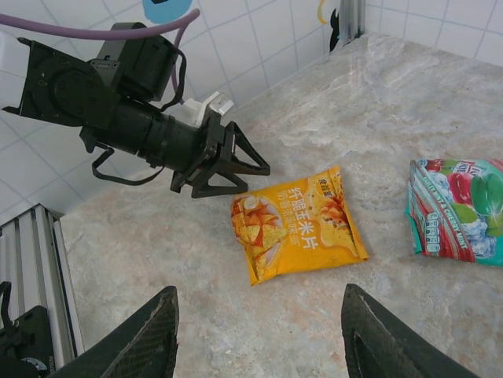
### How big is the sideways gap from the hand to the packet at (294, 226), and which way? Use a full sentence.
Centering the tool tip on the packet at (294, 226) calls for a sideways translation of 0.040 meters to the right.

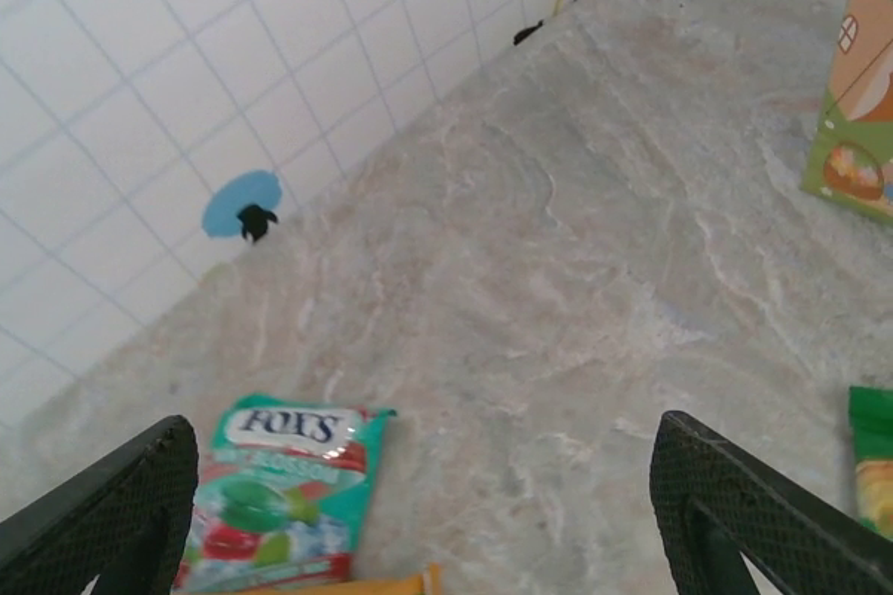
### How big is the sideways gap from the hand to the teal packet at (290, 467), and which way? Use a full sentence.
Centering the tool tip on the teal packet at (290, 467) calls for a sideways translation of 0.085 meters to the left.

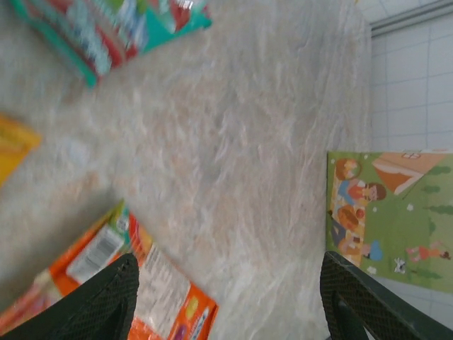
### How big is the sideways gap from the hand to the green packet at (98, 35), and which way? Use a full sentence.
Centering the tool tip on the green packet at (98, 35) calls for a sideways translation of 0.085 meters to the left.

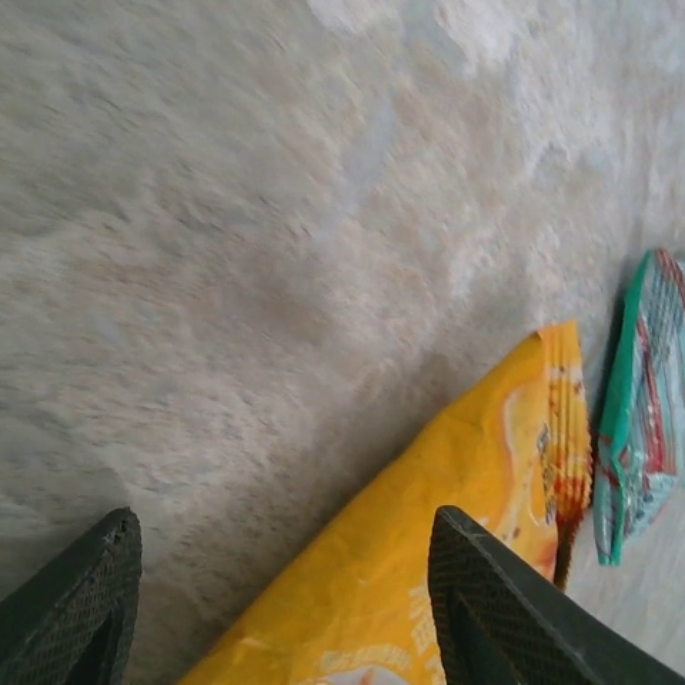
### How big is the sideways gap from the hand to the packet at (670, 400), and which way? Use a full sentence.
Centering the tool tip on the packet at (670, 400) calls for a sideways translation of 0.153 meters to the right.

